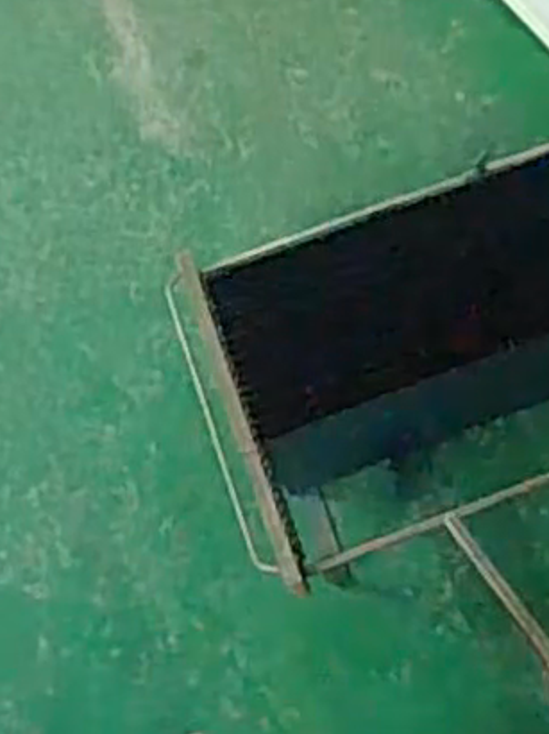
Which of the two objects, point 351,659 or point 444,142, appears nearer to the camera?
point 351,659

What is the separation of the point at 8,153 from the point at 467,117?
27.70 inches

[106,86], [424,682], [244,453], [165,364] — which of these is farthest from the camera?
[106,86]

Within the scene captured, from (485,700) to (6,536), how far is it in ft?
2.186

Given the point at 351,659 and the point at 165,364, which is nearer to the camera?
the point at 351,659

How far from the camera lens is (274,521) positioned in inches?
52.64

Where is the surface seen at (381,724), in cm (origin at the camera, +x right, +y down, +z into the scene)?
(13.3, 43.7, 148.6)

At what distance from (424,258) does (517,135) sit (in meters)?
0.312

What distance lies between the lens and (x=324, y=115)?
1805 mm

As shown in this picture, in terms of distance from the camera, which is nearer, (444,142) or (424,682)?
(424,682)

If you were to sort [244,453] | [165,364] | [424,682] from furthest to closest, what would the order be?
1. [165,364]
2. [424,682]
3. [244,453]

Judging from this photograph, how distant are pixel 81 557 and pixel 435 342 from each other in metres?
0.545

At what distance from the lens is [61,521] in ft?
5.396

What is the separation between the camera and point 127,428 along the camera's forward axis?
166.9 cm

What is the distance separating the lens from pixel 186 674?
155.6 centimetres

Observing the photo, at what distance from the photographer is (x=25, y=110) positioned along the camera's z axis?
1.886 metres

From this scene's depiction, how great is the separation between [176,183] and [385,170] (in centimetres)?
31.4

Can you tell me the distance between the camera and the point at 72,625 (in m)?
1.593

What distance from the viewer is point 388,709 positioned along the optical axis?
1491 mm

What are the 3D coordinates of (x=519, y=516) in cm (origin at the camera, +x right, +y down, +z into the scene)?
(32.1, 19.6, 155.8)

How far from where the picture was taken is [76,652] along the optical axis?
1.580 meters

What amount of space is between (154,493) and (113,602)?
149mm

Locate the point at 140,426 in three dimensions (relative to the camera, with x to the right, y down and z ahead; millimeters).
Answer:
(-181, 81, 1664)
